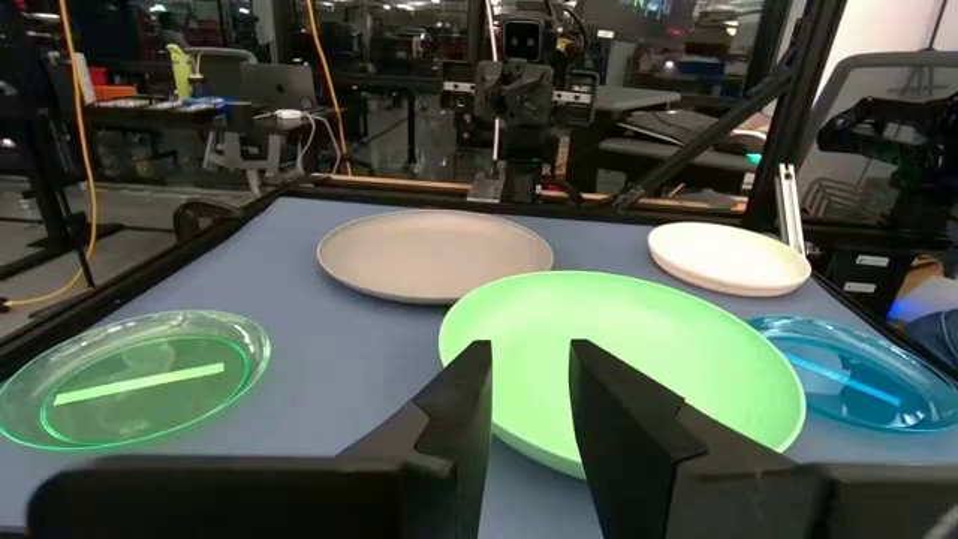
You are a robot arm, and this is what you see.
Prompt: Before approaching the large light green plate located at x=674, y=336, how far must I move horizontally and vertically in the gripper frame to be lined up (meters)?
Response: 0.158 meters to the right, 0.141 meters down.

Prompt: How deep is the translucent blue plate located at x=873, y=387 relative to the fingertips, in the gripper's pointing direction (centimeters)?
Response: Approx. 24.0 centimeters.

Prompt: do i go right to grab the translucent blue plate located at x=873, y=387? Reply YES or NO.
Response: YES

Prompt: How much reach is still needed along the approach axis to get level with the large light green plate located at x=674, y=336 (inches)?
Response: 11.4 inches.

